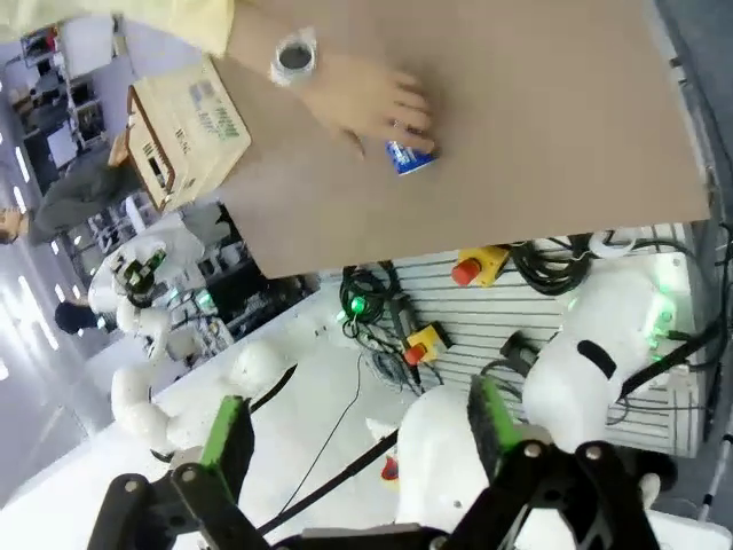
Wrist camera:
Prompt: Is the surface at (340, 77) nearer to the point the photo was taken from than the surface at (108, 446)?
Response: yes

Prompt: Is the surface at (71, 371) nearer to the point the photo was taken from than the surface at (551, 50)?
Response: no

Prompt: Is the surface at (594, 458) nearer to the point the photo was taken from than the surface at (586, 103)?
Response: yes

Prompt: Less than 83 cm from the camera: is that where the surface at (297, 54) is?
Response: yes

